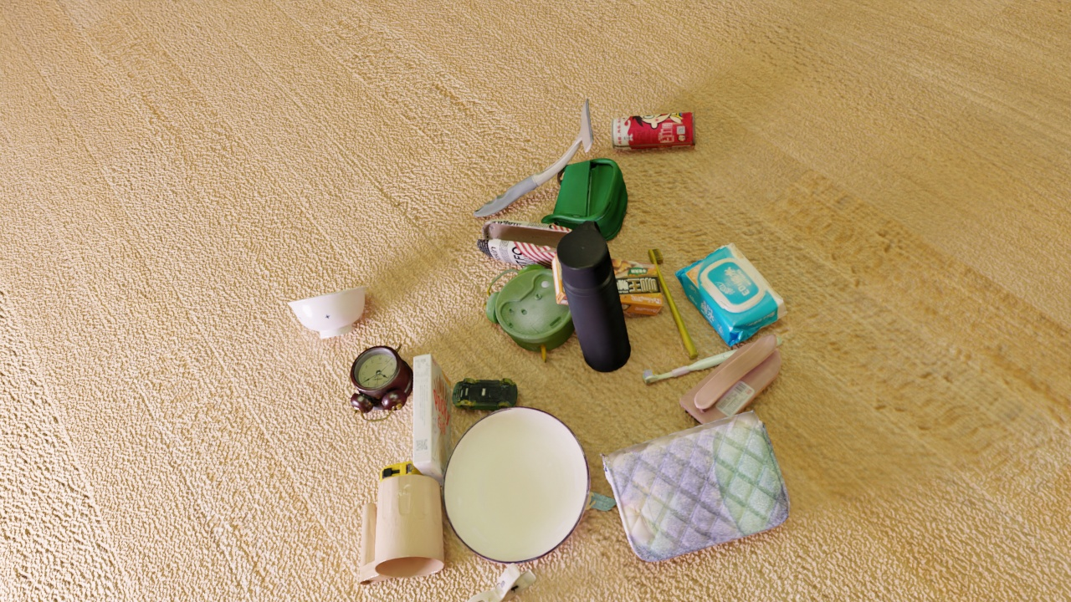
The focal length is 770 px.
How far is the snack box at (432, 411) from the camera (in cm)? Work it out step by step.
Edge pixels: (432, 356), (431, 477)
Real span across the line of sight ≈ 16.0 cm
Span in the image = √((432 − 431)² + (477 − 356)²) = 121 px
Distance from the camera = focal length × real span / span in the image = 770 × 16.0 / 121 = 101.8 cm
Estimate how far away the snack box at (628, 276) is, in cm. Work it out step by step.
Edge pixels: (554, 288), (662, 292)
Real span across the line of sight ≈ 15.1 cm
Span in the image = √((662 − 554)² + (292 − 288)²) = 108 px
Distance from the camera = focal length × real span / span in the image = 770 × 15.1 / 108 = 107.7 cm
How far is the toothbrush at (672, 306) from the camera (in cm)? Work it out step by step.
Edge pixels: (652, 248), (693, 359)
Real span across the line of sight ≈ 16.8 cm
Span in the image = √((693 − 652)² + (359 − 248)²) = 118 px
Distance from the camera = focal length × real span / span in the image = 770 × 16.8 / 118 = 109.6 cm
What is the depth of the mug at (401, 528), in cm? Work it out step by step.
Edge pixels: (401, 473), (401, 577)
Real span across the line of sight ≈ 12.9 cm
Span in the image = 577 − 473 = 104 px
Distance from the camera = focal length × real span / span in the image = 770 × 12.9 / 104 = 95.5 cm
